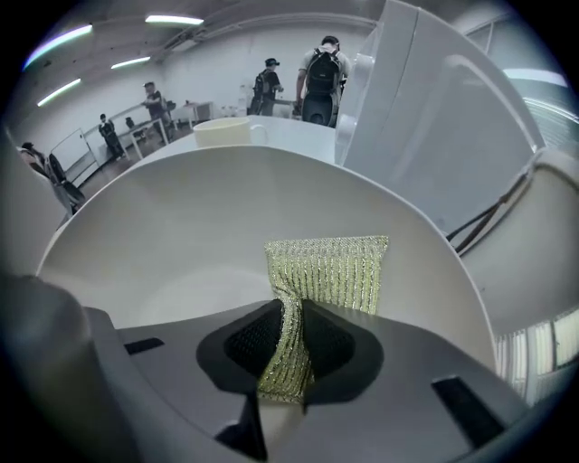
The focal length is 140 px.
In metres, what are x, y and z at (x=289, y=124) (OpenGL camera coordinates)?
(-0.023, 0.470, -0.514)

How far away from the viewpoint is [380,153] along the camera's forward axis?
4.36 inches

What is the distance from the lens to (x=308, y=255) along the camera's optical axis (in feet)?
0.367

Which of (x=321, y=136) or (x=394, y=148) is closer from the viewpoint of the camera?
(x=394, y=148)

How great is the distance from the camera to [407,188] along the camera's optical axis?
12.2 cm

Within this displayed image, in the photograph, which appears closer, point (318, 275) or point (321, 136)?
point (318, 275)

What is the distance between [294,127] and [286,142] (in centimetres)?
23.4

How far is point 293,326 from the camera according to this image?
0.099 m

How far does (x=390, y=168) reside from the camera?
116 mm

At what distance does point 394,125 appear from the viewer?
87 mm

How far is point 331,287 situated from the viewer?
0.344ft

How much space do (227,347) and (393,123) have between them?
0.193 meters

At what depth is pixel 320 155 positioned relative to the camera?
31.1 centimetres

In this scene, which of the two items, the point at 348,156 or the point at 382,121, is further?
the point at 348,156

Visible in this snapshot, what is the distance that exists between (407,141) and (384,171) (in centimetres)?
3.8

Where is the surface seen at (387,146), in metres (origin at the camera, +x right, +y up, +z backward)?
(0.088, 0.081, -0.103)

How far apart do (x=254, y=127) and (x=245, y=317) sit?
0.264 metres
